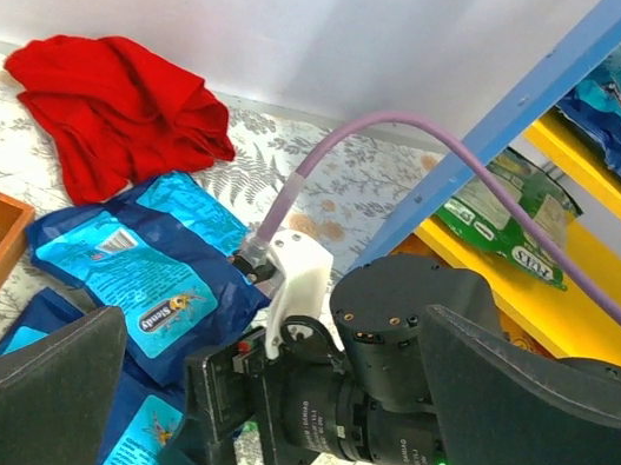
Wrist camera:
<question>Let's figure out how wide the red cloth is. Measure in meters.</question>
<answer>0.163 m</answer>
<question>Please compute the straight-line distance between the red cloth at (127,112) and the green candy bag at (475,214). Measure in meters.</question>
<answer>0.358 m</answer>
